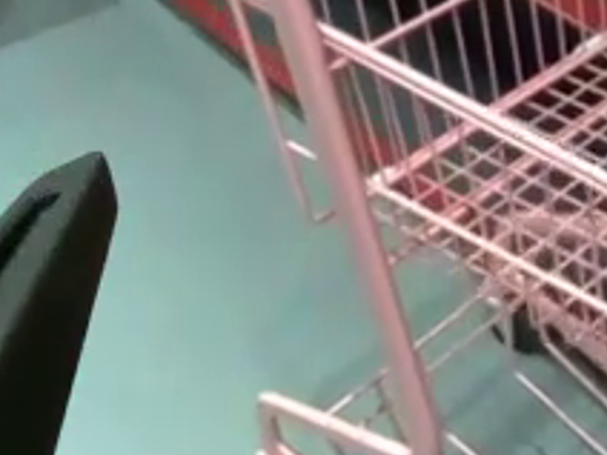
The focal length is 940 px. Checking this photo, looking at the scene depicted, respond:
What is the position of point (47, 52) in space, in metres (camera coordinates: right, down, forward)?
(-0.492, -0.341, 1.894)

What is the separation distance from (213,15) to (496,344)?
3.035 feet

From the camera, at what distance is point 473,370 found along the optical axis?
118.9 cm

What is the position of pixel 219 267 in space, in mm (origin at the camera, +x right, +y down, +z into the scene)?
(-121, 62, 1435)

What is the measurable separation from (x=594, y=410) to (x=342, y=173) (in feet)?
2.254

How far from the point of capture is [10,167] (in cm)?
167.8

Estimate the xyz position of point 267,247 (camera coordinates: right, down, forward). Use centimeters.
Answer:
(-4.8, 3.2, 144.6)

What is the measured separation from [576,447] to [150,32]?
1.210 m

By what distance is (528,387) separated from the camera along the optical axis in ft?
3.799

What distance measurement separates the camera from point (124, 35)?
1.900 m

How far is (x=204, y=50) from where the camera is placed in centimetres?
183.4

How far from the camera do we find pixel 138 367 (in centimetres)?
133.0

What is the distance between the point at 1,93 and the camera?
1.829m

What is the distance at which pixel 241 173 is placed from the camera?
5.157 feet

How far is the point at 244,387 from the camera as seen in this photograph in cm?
127.4
